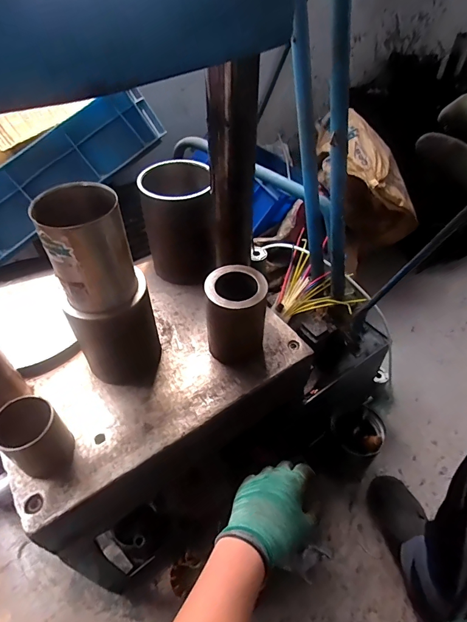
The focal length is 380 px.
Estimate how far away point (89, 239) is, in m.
0.417
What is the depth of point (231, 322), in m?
0.543
